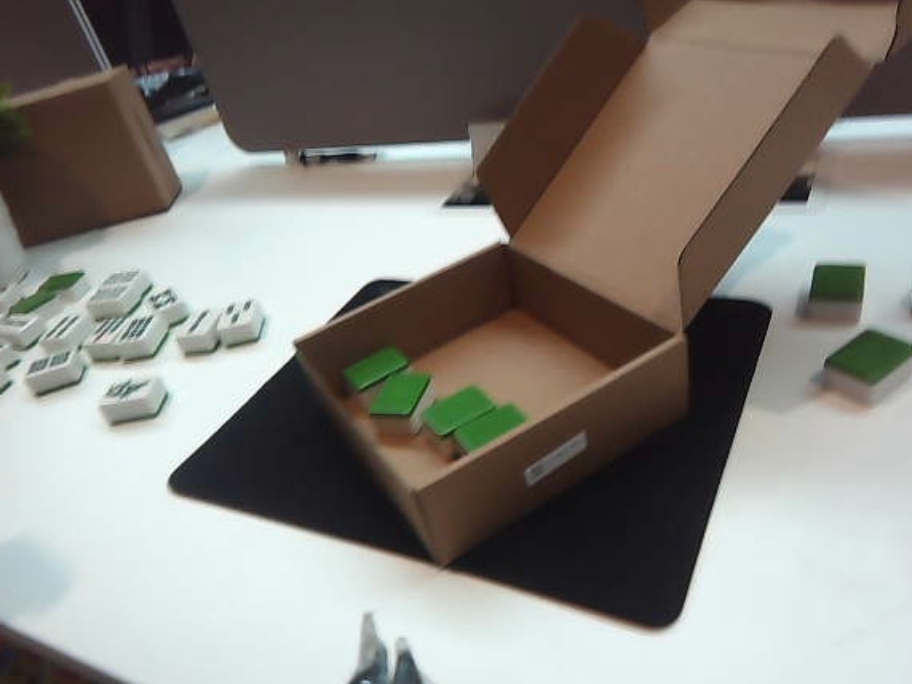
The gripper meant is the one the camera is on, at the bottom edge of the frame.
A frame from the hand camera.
1. Which way is the small white label, left or right of the gripper jaws?
Right
2. How far forward along the gripper's pointing direction does the small white label sit relative to the gripper's fingertips? Roughly is fine. Don't use digits.
Eleven inches
